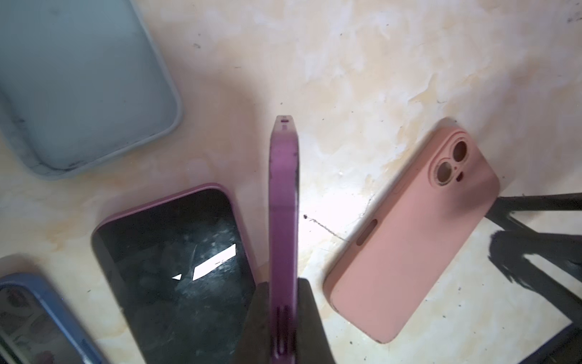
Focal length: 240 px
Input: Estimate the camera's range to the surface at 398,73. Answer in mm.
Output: Looks like 159mm.
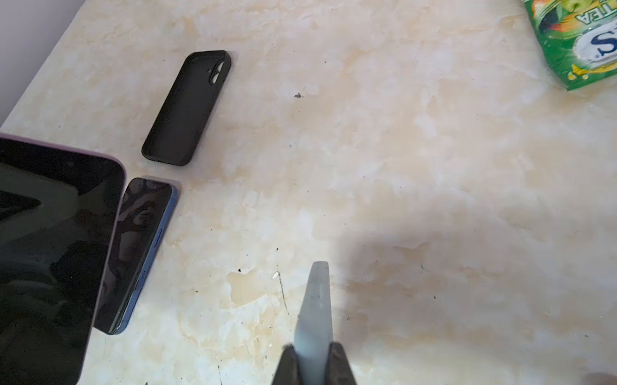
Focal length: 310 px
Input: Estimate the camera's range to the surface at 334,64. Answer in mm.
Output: Looks like 340mm.
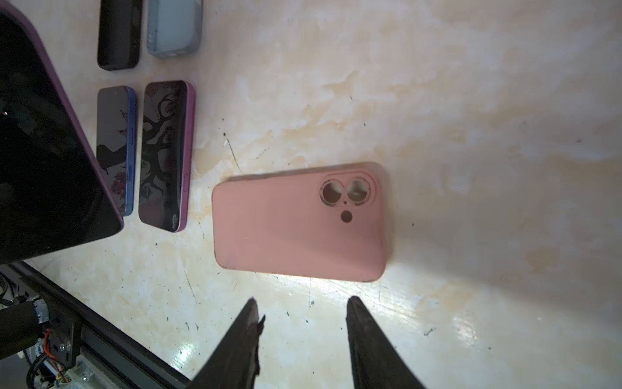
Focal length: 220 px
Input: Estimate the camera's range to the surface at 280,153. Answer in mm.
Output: Looks like 186mm.
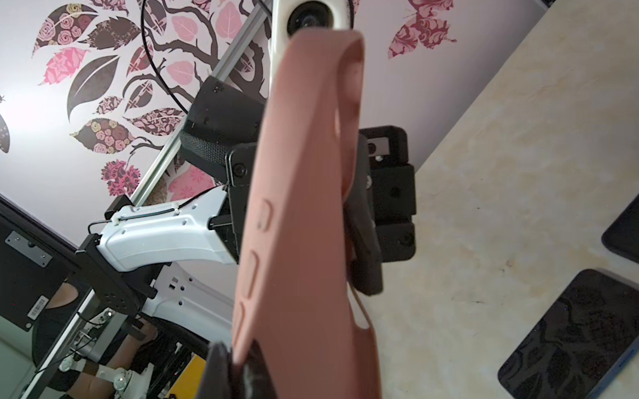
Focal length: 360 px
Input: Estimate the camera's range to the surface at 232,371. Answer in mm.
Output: Looks like 84mm.
